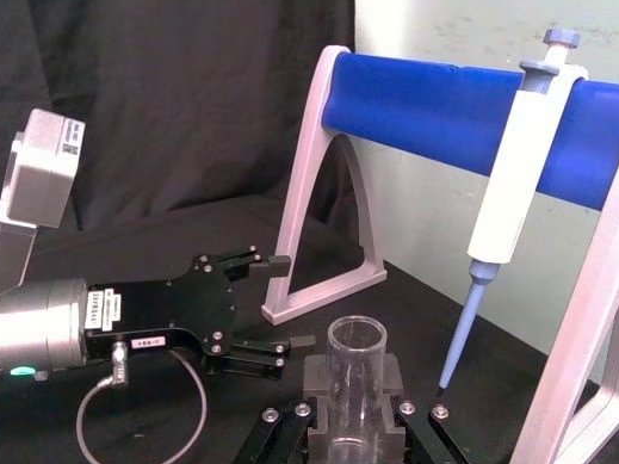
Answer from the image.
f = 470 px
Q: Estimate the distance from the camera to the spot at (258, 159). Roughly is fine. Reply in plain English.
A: Maybe 81 centimetres.
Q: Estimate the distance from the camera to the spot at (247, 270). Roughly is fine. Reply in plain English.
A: Maybe 37 centimetres.
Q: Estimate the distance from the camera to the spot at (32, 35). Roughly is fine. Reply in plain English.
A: Maybe 57 centimetres.
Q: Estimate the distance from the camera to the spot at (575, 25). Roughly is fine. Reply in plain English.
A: Maybe 62 centimetres.
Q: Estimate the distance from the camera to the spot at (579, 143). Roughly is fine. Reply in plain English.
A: Maybe 26 centimetres.
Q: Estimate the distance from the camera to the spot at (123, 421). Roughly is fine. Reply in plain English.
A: Maybe 38 centimetres.
